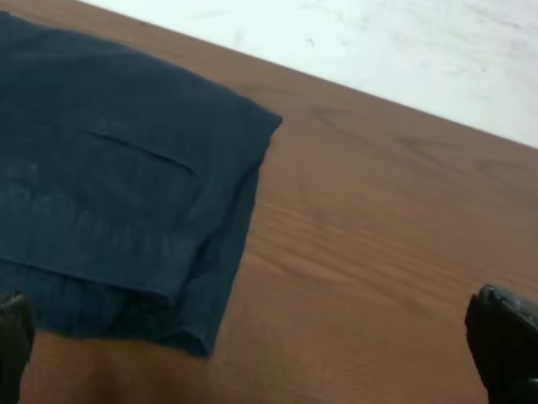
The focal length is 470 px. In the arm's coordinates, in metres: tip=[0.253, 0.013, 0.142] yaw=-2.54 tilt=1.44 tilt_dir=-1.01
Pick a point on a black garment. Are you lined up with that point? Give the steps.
Black garment: pixel (27, 162)
Where the gripper would land if it went straight down: below the picture
Error right in the picture ≈ -0.101 m
Error up in the picture ≈ 0.159 m
Picture right, in the arm's axes = (cos(yaw), sin(yaw)) = (cos(-2.54), sin(-2.54)) = (-0.824, -0.566)
Picture up, in the arm's axes = (-sin(yaw), cos(yaw)) = (0.566, -0.824)
Move = error right × picture right + error up × picture up = -0.101 × (-0.824, -0.566) + 0.159 × (0.566, -0.824) = (0.173, -0.074) m
Target = tip + move = (0.253, 0.013) + (0.173, -0.074) = (0.426, -0.061) m
Length of the move = √(0.173² + (-0.074)²) = 0.188 m
Lined up (within 0.02 m)? 0.188 ≥ 0.02, so no
